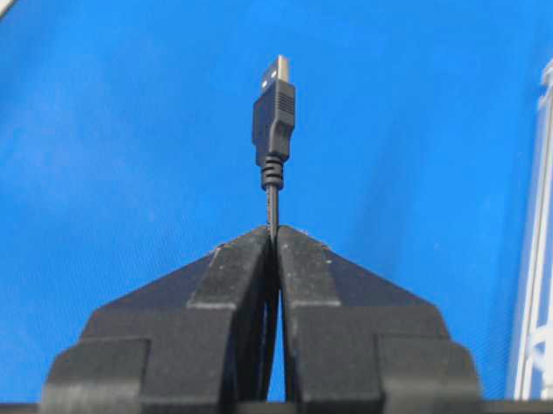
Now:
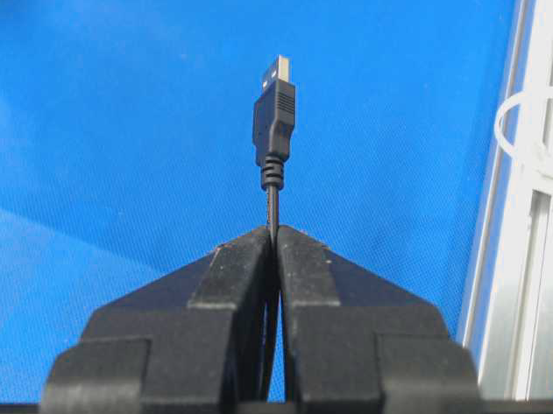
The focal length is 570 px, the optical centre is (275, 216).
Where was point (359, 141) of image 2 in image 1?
hidden
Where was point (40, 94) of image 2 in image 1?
out of view
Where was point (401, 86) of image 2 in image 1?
[408, 247]
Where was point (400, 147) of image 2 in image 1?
hidden
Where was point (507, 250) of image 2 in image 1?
out of view
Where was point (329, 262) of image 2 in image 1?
on the gripper
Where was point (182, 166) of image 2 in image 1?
hidden
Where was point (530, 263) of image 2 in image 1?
out of view
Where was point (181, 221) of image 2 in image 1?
out of view
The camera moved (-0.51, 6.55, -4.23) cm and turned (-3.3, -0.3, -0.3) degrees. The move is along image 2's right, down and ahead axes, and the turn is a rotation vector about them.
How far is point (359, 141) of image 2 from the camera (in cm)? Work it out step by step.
Match in image 1: hidden, so can't triangulate
Estimated depth ≈ 27.1 cm
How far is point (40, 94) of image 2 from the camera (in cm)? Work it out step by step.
Match in image 1: out of view, so can't triangulate
Estimated depth ≈ 26.5 cm
